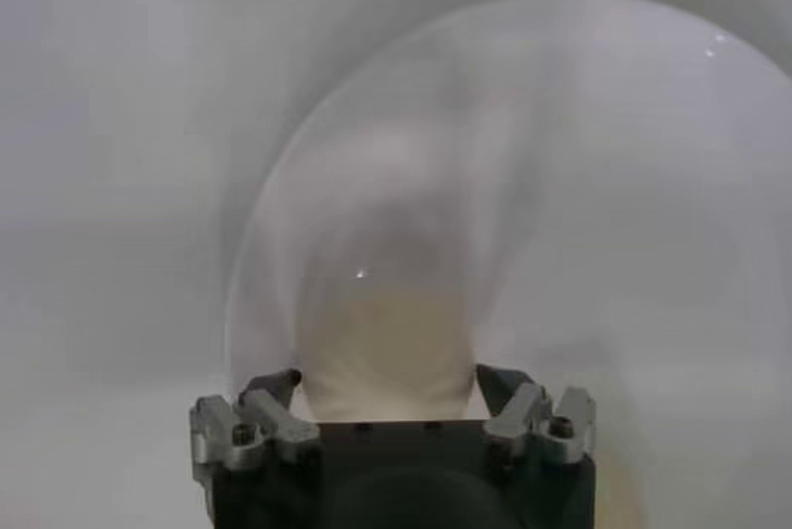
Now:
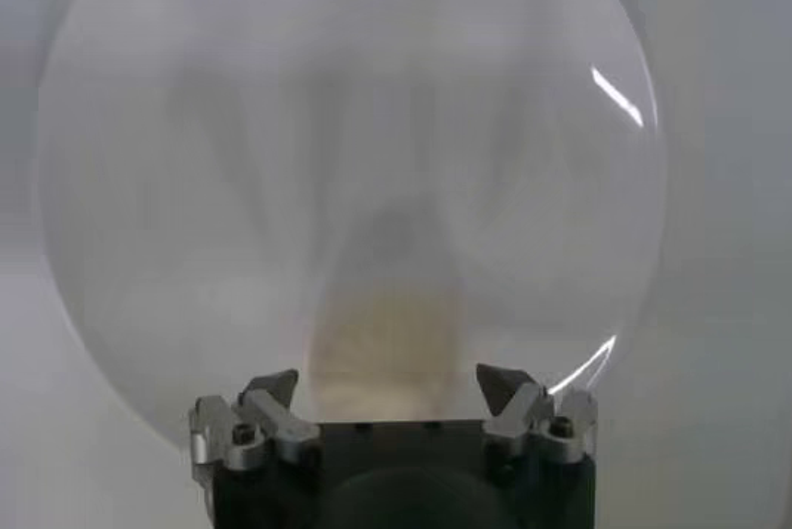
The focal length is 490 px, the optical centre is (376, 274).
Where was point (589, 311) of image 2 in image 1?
[785, 452]
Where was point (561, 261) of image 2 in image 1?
[747, 396]
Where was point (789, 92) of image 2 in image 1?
out of view
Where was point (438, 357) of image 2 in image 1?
[610, 500]
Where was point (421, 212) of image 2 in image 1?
[589, 349]
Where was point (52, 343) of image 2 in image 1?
hidden
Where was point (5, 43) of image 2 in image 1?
[190, 210]
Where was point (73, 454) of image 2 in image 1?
out of view
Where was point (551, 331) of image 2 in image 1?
[737, 472]
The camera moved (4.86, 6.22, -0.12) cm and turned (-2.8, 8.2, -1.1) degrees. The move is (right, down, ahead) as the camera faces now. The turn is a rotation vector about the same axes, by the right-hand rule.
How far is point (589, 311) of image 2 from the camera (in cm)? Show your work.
Same point in image 1: (785, 452)
Lens distortion: small
Without the rotation = (785, 452) rotated by (2.8, -8.2, 1.1) degrees = (670, 416)
Disparity in y = 416 - 311 = 105 px
Pixels from centre = 416 - 274 = 142 px
Depth = (focal length × move down - pixels from centre × move ahead) / disparity = (490 × 6.22 - 142 × (-0.12)) / 105 = (3047.8 - (-17.04)) / 105 = 3064.84 / 105 = 29.2 cm
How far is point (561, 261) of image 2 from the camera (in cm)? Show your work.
Same point in image 1: (747, 396)
Lens distortion: small
Without the rotation = (747, 396) rotated by (2.8, -8.2, 1.1) degrees = (642, 367)
Disparity in y = 367 - 261 = 106 px
Pixels from centre = 367 - 274 = 93 px
Depth = (focal length × move down - pixels from centre × move ahead) / disparity = (490 × 6.22 - 93 × (-0.12)) / 106 = (3047.8 - (-11.16)) / 106 = 3058.96 / 106 = 28.9 cm
